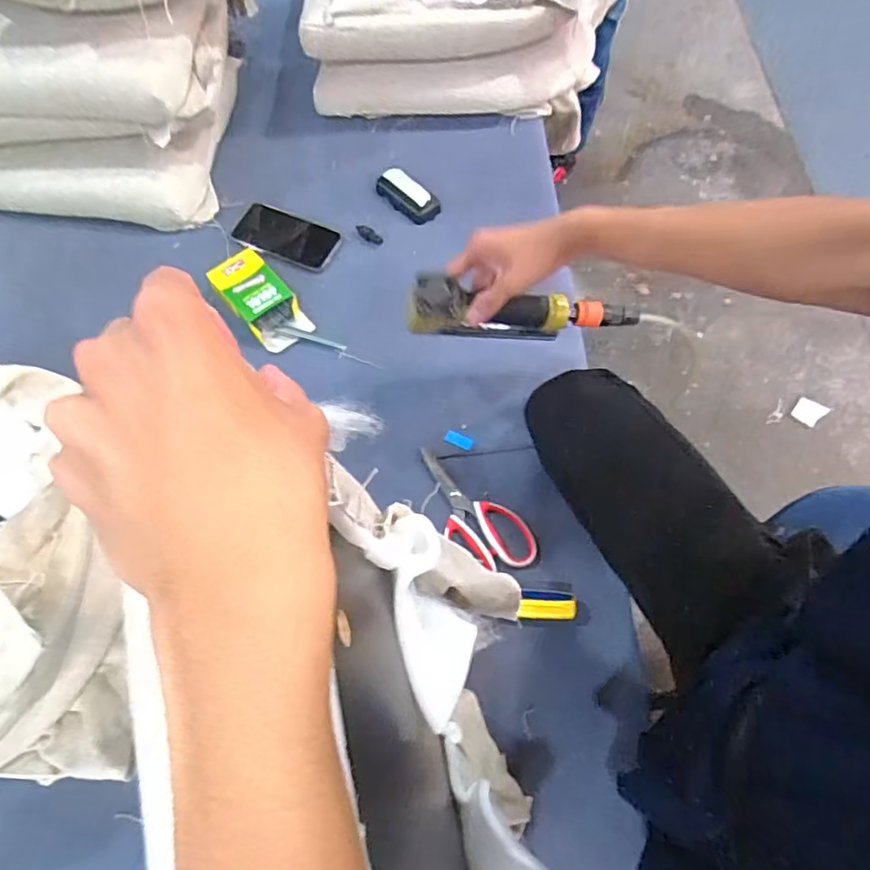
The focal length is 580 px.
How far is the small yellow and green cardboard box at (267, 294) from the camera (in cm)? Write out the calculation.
Edge pixels: (225, 259), (298, 342)
Actual span ≈ 15.8 cm
Apparent span = √((298 − 225)² + (342 − 259)²) = 111 px
Depth = focal length × actual span ÷ apparent span = 580 × 15.8 ÷ 111 = 82.6 cm
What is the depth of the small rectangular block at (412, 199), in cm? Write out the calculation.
Edge pixels: (379, 175), (435, 218)
Actual span ≈ 10.9 cm
Apparent span = √((435 − 379)² + (218 − 175)²) = 71 px
Depth = focal length × actual span ÷ apparent span = 580 × 10.9 ÷ 71 = 89.0 cm
